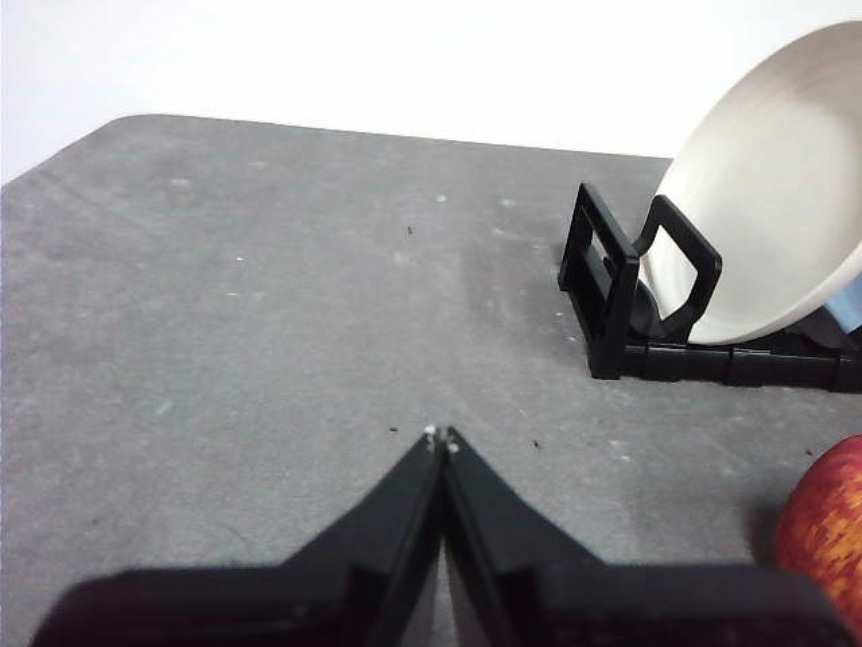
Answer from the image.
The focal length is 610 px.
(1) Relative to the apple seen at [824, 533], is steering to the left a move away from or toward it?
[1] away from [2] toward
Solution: 1
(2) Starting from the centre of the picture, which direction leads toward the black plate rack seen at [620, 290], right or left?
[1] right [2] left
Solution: 1
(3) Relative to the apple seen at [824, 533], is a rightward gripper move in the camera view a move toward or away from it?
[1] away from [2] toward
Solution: 2
